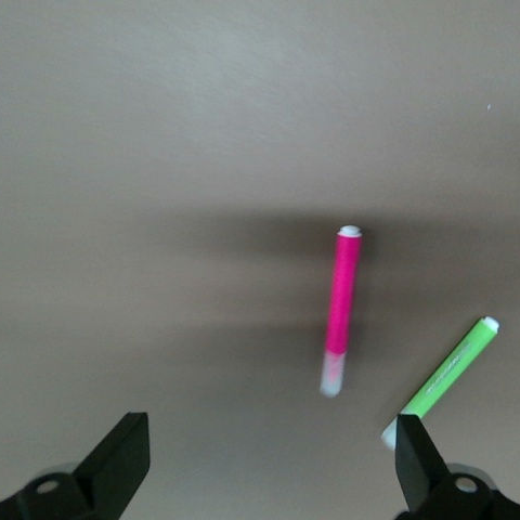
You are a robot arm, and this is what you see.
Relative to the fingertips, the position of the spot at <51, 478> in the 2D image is lower.
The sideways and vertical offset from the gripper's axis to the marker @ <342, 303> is 4.1 centimeters to the right and 2.1 centimeters up.
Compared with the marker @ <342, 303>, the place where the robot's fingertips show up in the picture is lower.
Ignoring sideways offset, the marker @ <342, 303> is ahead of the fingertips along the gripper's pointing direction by 14.4 centimeters.
